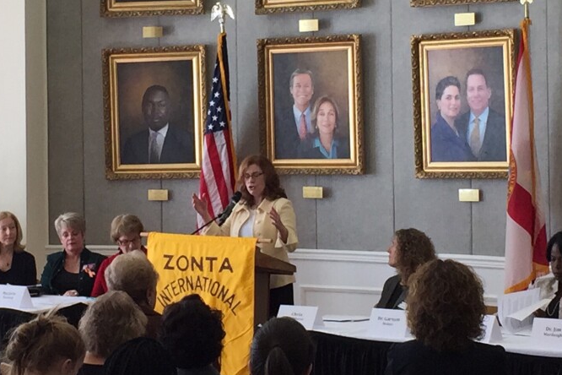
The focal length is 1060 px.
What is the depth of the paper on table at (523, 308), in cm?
568.4
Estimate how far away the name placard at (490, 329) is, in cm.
532.4
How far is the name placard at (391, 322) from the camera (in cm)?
555.5
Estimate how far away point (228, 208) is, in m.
7.039
